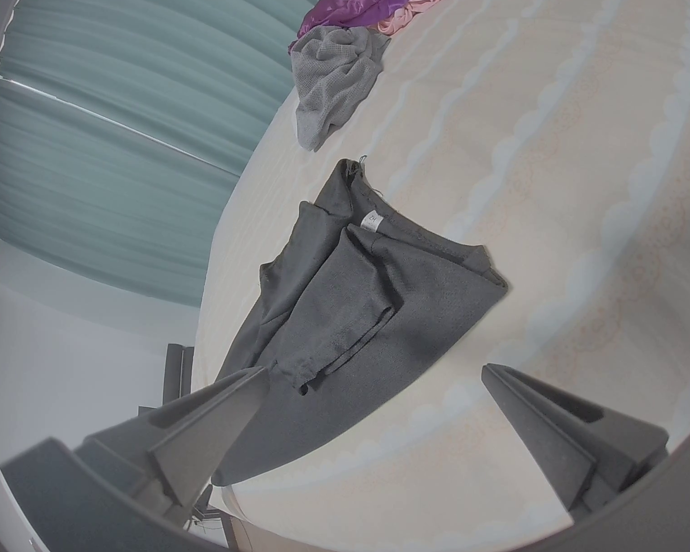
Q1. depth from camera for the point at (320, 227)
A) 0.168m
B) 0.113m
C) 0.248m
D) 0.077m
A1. C

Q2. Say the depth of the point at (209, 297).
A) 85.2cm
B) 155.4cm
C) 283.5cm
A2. A

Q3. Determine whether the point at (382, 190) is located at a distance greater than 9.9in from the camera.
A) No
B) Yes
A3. A

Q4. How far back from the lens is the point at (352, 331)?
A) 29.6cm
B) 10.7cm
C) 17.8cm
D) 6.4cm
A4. C

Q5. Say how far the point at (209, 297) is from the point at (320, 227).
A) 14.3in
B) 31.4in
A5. B

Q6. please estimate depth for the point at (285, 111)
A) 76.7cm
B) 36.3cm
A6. A

